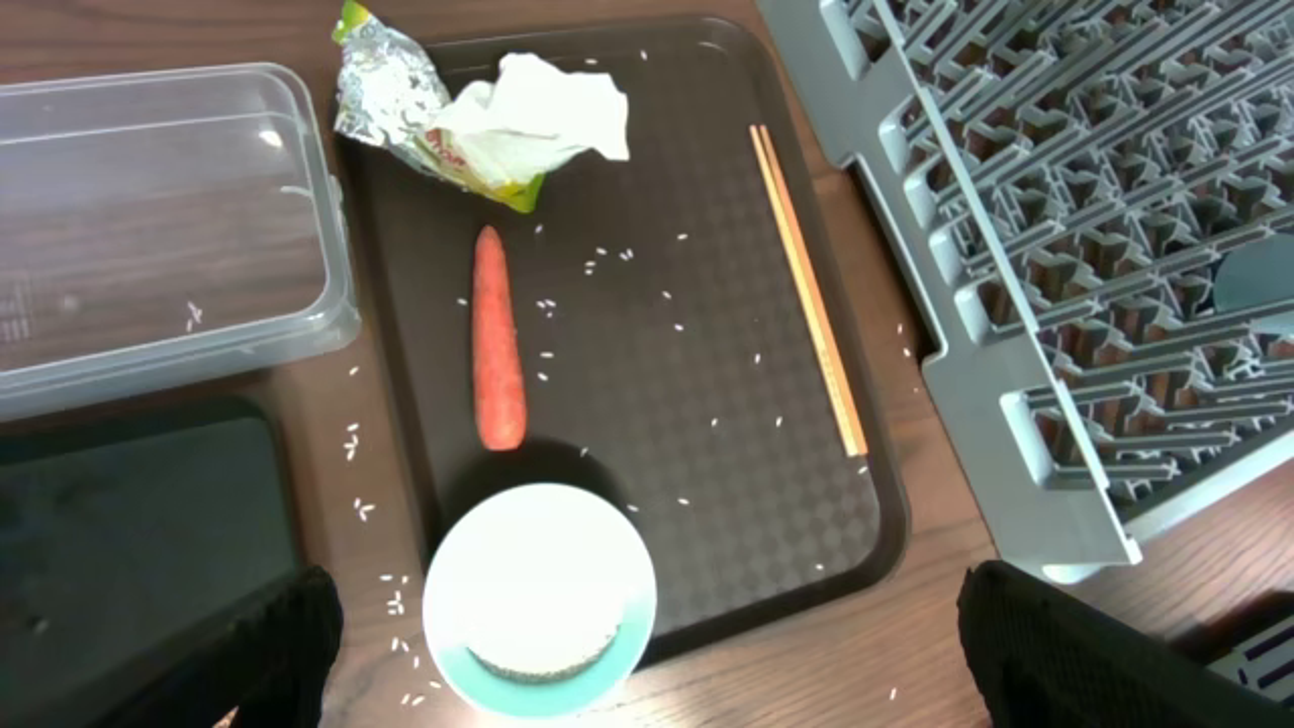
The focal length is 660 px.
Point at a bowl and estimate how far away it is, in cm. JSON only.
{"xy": [540, 547], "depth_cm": 36.5}
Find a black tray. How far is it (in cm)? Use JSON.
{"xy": [783, 536], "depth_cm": 42.0}
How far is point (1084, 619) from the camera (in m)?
0.073
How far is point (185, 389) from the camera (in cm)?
36.5
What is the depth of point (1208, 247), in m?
0.435
